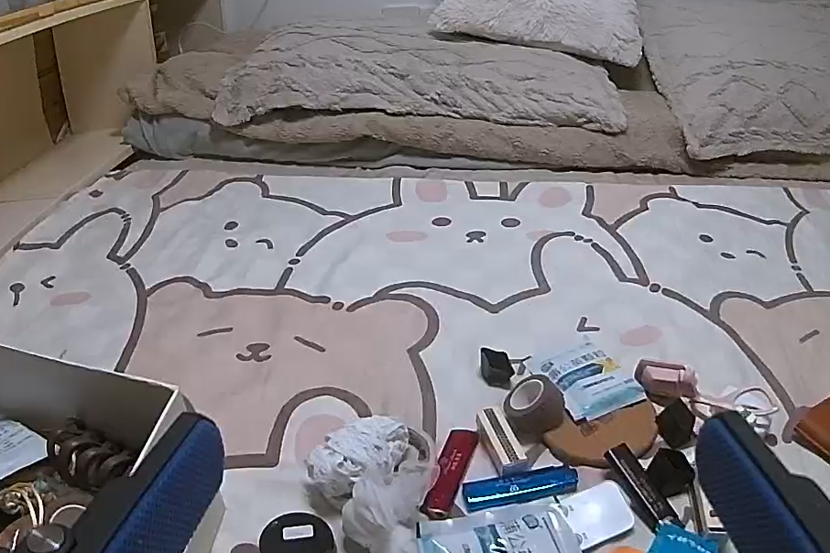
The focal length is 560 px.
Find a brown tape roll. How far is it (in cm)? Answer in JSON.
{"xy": [534, 406], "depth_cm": 40.5}
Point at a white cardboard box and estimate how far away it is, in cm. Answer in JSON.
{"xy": [127, 406], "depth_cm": 29.3}
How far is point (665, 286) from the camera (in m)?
0.585
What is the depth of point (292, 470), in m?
0.388
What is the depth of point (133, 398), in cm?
29.1
